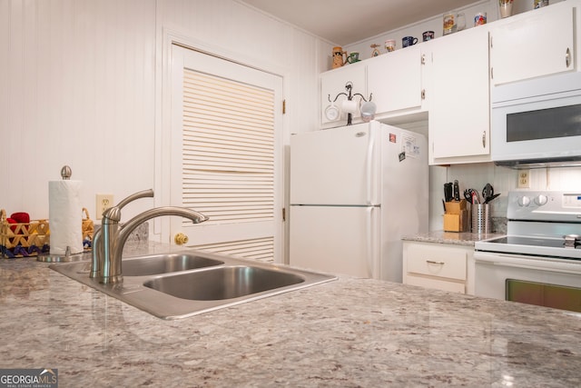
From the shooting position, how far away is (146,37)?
2139mm

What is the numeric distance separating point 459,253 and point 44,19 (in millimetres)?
2450

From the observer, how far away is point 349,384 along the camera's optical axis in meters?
0.47

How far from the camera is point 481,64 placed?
2309 mm

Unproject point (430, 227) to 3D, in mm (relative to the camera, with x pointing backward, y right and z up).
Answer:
(-2910, 1083, -259)

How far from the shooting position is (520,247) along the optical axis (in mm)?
1841

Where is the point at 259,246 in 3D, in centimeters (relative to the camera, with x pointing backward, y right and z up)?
(-276, -23, -39)

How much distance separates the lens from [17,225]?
1.49m

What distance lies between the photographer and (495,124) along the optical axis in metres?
2.19

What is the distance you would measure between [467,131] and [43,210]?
239 cm

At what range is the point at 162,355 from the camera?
556 millimetres

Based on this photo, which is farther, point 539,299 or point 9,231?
point 539,299

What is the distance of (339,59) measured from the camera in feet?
10.5

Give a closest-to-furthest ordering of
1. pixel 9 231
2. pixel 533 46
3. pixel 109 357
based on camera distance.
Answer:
pixel 109 357 < pixel 9 231 < pixel 533 46

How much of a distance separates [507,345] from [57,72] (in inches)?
81.1

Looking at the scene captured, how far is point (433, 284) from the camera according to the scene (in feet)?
7.52

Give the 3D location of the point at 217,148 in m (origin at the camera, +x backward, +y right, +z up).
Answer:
(-2.50, -0.48, 0.30)

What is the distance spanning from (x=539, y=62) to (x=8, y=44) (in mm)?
2667

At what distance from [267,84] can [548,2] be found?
183cm

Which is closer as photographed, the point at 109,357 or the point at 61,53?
the point at 109,357

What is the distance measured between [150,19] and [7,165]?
1.10m

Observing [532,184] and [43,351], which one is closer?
[43,351]

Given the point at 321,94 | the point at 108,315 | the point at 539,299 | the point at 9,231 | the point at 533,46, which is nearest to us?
the point at 108,315
